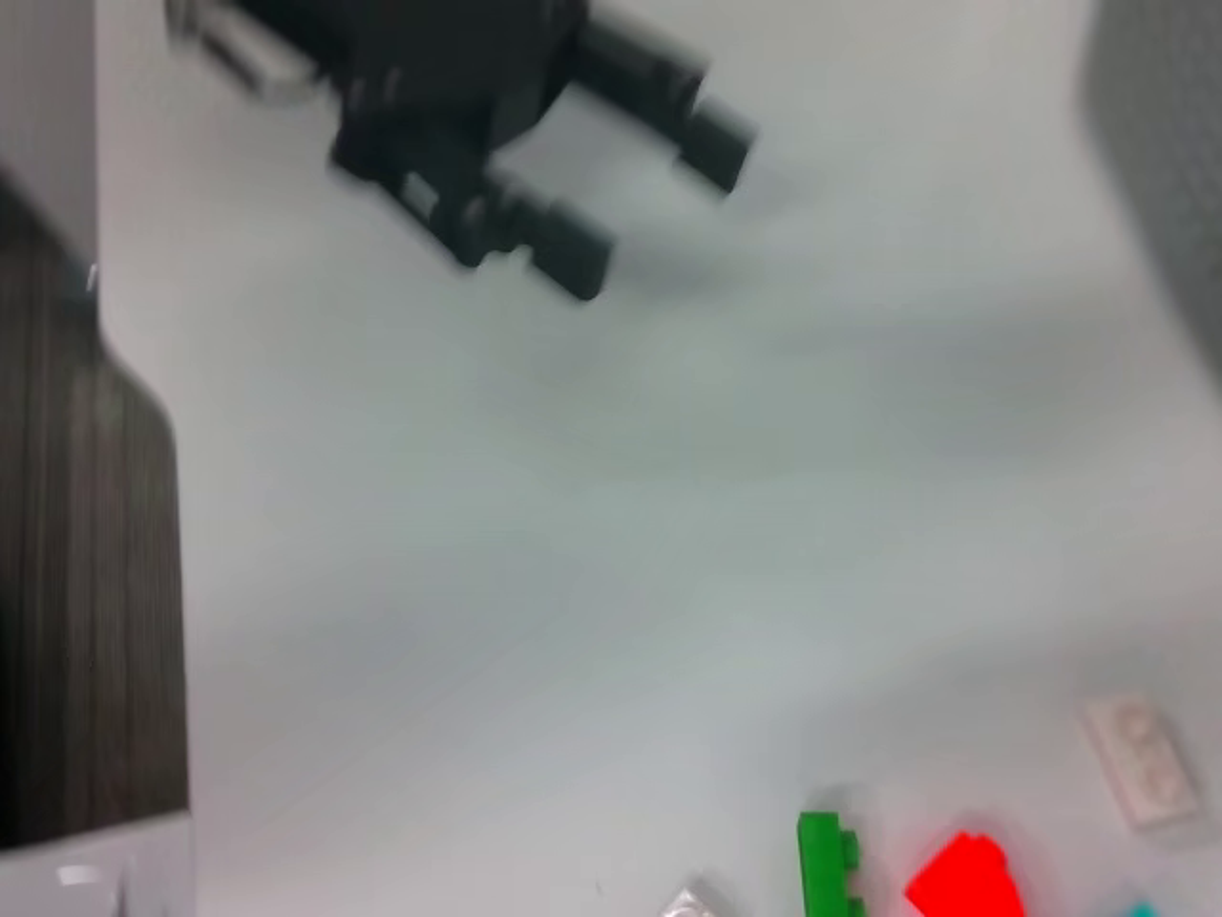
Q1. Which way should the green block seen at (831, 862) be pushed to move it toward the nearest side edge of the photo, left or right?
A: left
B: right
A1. B

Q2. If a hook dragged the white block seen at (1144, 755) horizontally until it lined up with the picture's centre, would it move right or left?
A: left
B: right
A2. A

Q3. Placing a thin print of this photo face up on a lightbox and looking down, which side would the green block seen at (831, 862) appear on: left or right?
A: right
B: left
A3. A

